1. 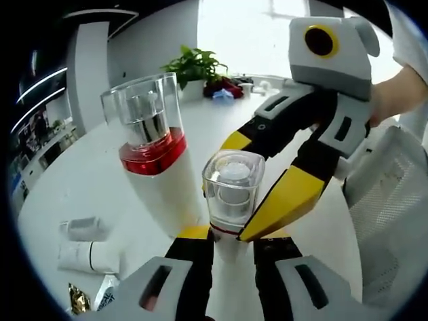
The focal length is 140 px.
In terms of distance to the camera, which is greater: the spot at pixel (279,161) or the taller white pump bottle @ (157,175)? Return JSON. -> {"answer": "spot at pixel (279,161)"}
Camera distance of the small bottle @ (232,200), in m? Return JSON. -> {"answer_m": 0.067}
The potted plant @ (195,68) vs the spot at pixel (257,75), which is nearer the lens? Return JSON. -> {"answer": "potted plant @ (195,68)"}
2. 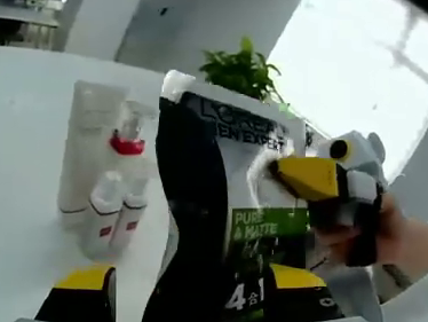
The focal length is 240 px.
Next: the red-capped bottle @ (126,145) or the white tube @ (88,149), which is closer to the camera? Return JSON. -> {"answer": "white tube"}
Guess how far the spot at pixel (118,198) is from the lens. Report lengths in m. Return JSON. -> {"answer_m": 0.217}
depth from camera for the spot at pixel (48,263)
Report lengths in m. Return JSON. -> {"answer_m": 0.203}
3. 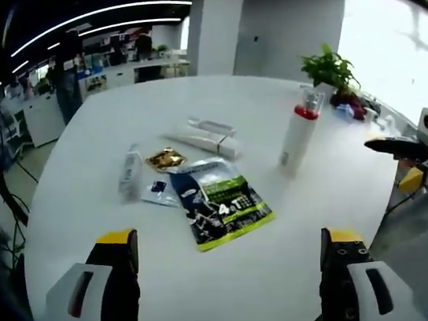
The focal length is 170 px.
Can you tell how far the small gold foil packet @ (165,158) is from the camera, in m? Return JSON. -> {"answer_m": 0.318}
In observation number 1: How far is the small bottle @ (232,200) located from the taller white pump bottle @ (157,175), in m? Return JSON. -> {"answer_m": 0.040}
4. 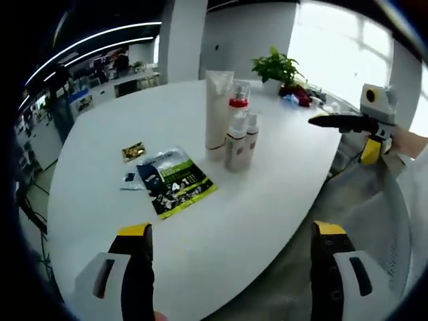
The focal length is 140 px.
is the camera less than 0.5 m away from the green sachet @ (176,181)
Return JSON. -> {"answer": true}
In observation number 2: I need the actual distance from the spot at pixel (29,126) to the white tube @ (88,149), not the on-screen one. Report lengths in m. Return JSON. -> {"answer_m": 0.281}
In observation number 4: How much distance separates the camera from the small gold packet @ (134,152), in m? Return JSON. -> {"answer_m": 0.305}
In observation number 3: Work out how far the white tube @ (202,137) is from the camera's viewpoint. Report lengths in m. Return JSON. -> {"answer_m": 0.342}
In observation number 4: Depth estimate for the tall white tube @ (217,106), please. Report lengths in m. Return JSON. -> {"answer_m": 0.233}
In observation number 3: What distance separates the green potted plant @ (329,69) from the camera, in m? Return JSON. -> {"answer_m": 0.709}
